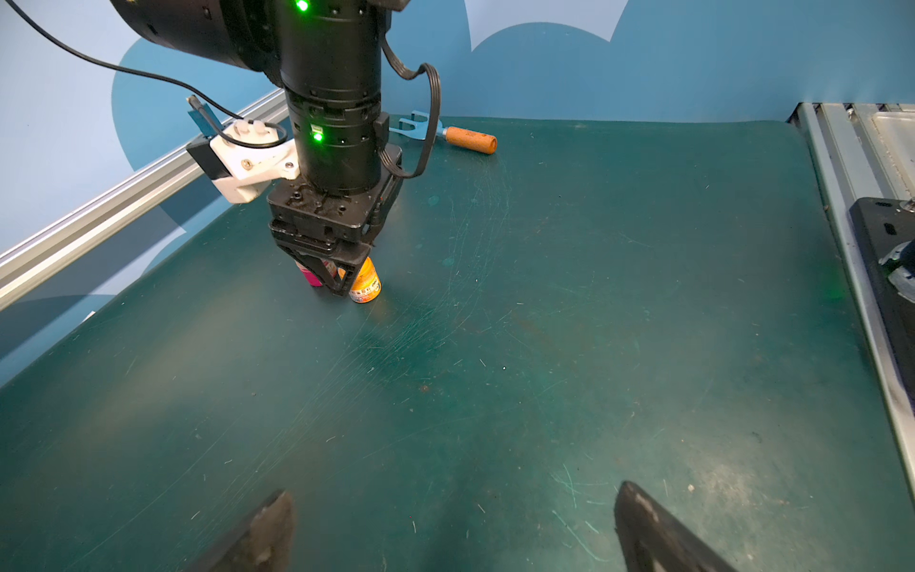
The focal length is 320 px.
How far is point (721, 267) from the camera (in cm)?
28.4
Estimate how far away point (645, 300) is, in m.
0.274
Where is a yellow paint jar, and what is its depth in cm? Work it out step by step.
Position in the image: (367, 287)
Edges: (359, 303), (375, 269)
Apparent size = sqrt((375 - 359)^2 + (303 - 269)^2) = 38 px
True size ≈ 3.4 cm
Distance from the camera = focal length * true size / apparent size = 320 * 3.4 / 38 = 28.6 cm
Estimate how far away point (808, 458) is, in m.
0.192
